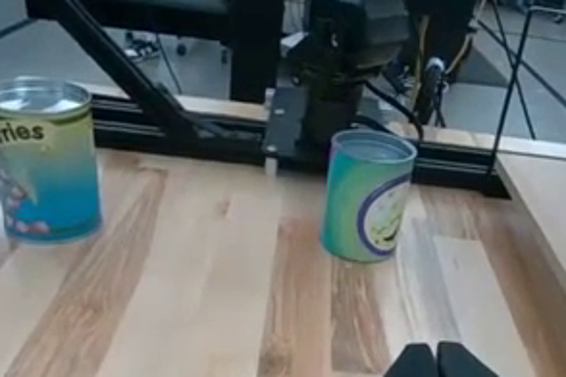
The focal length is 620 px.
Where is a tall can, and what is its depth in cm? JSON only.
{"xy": [372, 154], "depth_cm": 47.5}
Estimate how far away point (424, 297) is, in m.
0.463
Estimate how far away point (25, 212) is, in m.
0.437
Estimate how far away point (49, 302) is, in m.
0.394
